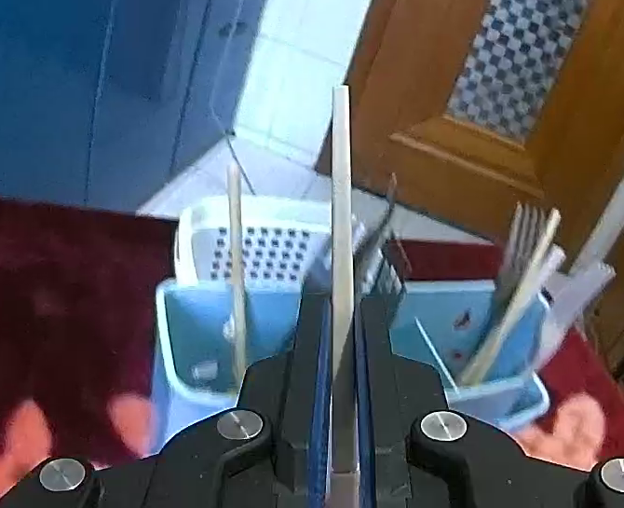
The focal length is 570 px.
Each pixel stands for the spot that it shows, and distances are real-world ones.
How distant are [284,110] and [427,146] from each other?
44.7cm

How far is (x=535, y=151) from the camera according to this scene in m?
1.540

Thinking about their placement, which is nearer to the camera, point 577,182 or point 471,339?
point 471,339

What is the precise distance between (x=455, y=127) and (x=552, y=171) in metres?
0.316

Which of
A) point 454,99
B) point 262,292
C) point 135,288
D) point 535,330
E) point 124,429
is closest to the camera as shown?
point 262,292

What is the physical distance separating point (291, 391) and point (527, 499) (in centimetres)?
4.1

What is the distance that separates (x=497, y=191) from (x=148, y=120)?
101.0cm

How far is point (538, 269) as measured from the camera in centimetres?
28.4

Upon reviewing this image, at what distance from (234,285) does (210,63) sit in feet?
4.072

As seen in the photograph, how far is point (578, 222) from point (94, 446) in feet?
5.296

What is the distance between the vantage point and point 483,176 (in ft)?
5.303

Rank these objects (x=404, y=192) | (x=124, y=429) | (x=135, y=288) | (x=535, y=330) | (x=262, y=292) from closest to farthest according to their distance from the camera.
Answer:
(x=262, y=292) < (x=535, y=330) < (x=124, y=429) < (x=135, y=288) < (x=404, y=192)

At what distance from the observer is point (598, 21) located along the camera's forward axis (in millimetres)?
1296

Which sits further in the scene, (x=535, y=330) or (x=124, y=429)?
(x=124, y=429)

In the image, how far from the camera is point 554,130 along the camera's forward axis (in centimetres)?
149.1

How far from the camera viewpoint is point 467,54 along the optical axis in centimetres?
144.4

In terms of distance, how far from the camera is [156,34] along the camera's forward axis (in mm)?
1031

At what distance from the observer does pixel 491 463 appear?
7.5 centimetres

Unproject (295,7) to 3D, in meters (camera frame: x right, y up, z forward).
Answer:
(-0.053, 0.695, 1.532)

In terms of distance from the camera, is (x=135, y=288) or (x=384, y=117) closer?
(x=135, y=288)

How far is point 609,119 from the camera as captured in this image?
1425 mm

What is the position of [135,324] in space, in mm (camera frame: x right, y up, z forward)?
(-121, -51, 384)

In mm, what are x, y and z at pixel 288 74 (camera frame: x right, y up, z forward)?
(-74, 529, 1644)
